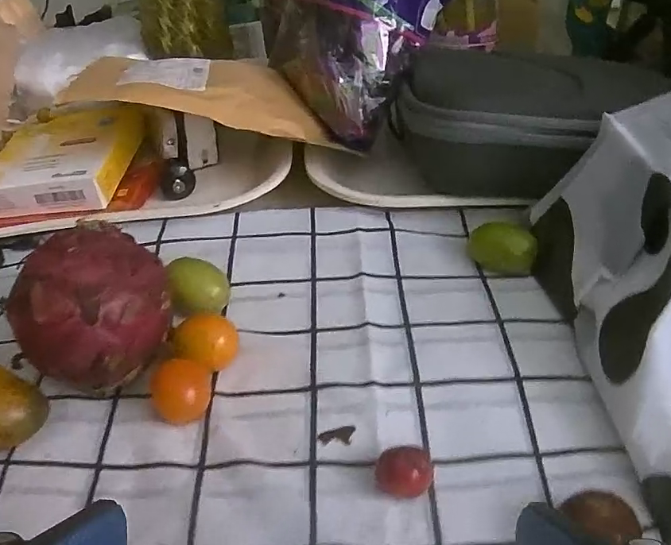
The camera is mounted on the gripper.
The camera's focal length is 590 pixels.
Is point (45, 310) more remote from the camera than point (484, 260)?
No

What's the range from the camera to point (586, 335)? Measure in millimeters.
271 millimeters

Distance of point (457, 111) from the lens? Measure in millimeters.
328 millimeters

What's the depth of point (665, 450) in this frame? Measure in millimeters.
208 millimeters

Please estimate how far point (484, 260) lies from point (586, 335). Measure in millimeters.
77 millimeters

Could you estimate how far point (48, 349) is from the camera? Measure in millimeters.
231 millimeters

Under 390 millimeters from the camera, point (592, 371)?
Yes

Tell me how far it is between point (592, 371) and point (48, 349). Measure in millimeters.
243 millimeters

